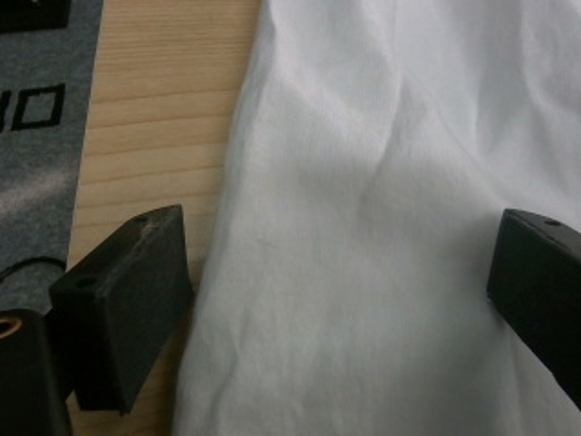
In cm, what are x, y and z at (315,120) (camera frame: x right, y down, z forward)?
(0.8, -3.0, 12.2)

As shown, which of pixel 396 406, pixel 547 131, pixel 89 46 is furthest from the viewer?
pixel 89 46

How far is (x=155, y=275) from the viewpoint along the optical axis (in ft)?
0.26

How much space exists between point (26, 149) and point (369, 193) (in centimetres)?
94.6

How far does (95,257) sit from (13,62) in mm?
1158

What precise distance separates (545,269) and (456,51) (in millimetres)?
97

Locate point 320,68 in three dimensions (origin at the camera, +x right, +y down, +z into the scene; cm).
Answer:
(1.0, -5.1, 13.4)

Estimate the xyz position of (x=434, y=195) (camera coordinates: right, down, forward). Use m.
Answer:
(0.041, -0.006, 0.111)

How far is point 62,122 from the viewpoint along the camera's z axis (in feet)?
2.88

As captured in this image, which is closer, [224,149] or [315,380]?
[315,380]

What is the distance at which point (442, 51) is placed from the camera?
0.462 feet

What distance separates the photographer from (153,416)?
101 mm

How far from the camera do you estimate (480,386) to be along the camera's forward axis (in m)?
0.10

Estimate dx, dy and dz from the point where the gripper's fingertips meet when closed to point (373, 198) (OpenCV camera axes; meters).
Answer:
(0.011, -0.013, 0.001)

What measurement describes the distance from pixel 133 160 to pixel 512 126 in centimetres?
12.3

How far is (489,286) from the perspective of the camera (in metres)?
0.09

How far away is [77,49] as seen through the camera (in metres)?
0.98

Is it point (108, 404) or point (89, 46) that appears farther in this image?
point (89, 46)

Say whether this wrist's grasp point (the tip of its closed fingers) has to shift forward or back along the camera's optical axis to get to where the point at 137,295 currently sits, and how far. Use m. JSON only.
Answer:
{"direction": "back", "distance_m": 0.042}

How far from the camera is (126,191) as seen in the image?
0.395 ft

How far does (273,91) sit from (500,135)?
7.5cm

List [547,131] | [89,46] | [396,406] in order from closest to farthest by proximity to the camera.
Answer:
1. [396,406]
2. [547,131]
3. [89,46]

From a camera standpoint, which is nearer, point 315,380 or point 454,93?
point 315,380

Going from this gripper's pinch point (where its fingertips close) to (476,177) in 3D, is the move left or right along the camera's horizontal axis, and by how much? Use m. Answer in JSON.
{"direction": "right", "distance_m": 0.042}

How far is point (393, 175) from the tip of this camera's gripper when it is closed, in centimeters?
2.6

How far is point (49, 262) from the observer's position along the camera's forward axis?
73.1cm

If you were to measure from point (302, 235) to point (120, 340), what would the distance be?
5.7cm
